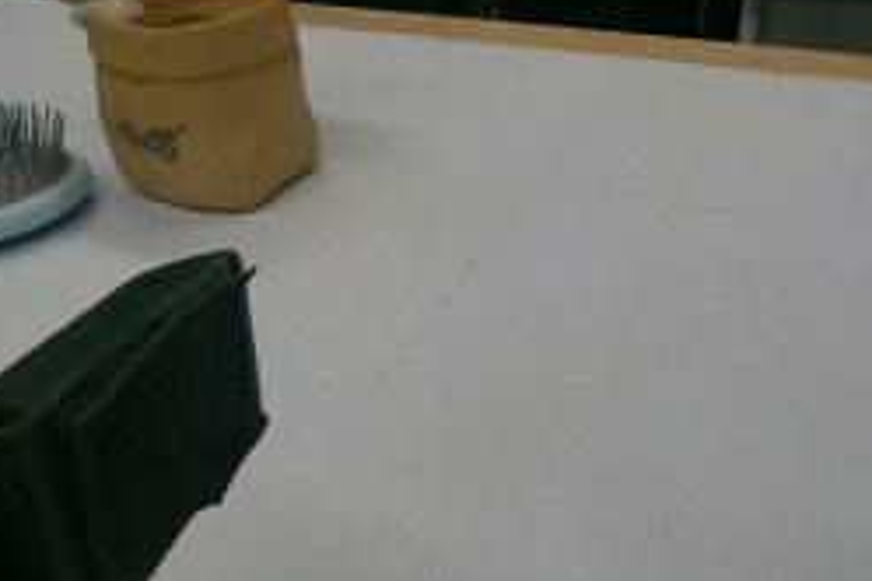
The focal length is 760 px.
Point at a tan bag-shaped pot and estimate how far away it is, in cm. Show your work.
Location: (201, 96)
Edge pixels: (99, 110), (299, 78)
Apparent span = sqrt((299 - 99)^2 + (110 - 78)^2) = 203 px
True span: about 7.9 cm
Depth = focal length * true span / apparent span = 760 * 7.9 / 203 = 29.6 cm
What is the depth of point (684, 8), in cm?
169.8
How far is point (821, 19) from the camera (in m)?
1.621
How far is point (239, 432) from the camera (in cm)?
8.5
